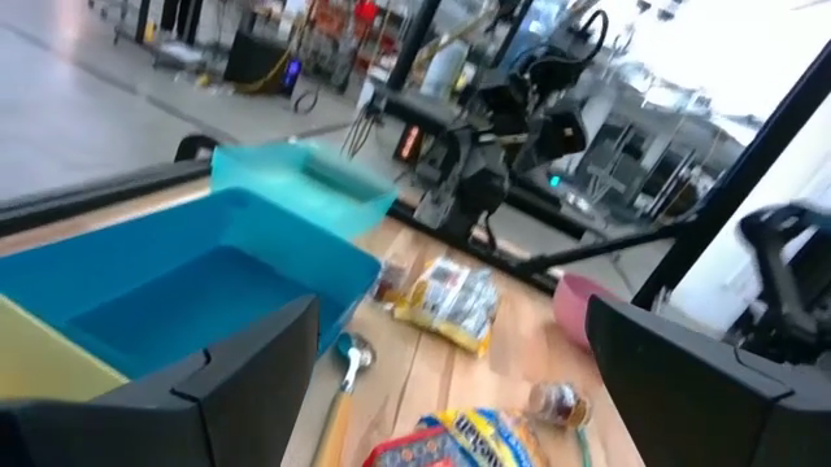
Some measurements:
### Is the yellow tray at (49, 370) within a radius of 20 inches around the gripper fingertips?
Yep.

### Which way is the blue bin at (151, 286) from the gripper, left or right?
Left.

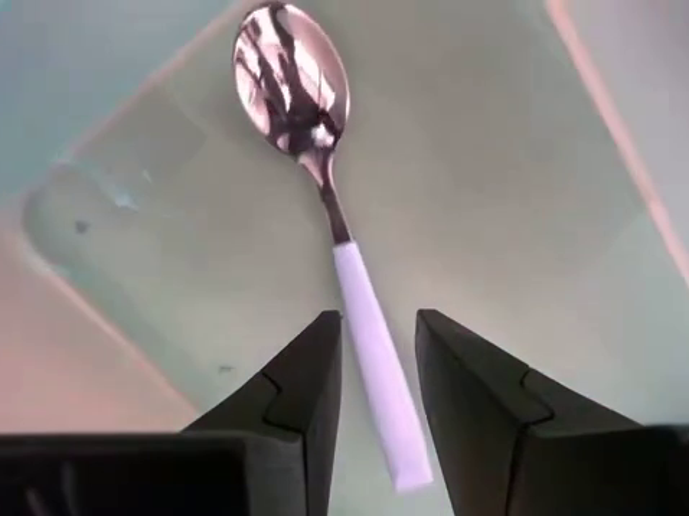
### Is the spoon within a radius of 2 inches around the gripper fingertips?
Nope.

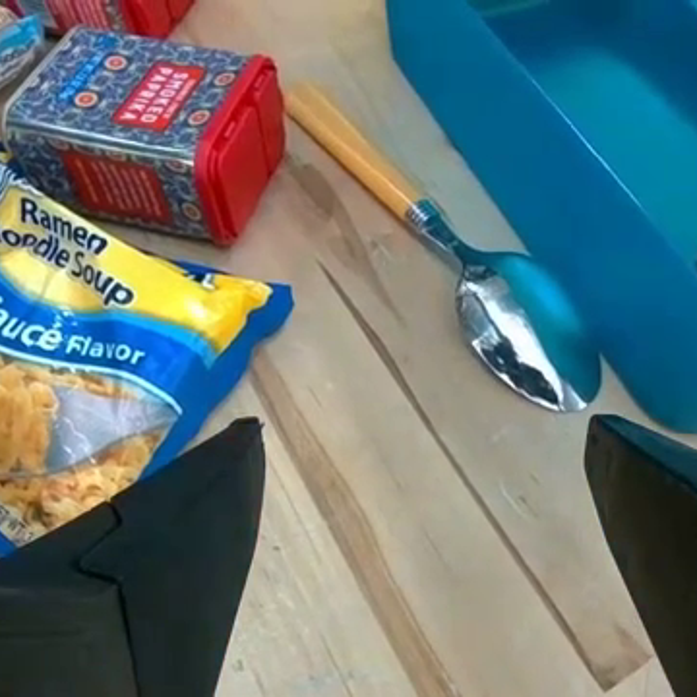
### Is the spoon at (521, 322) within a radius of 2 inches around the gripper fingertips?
Nope.

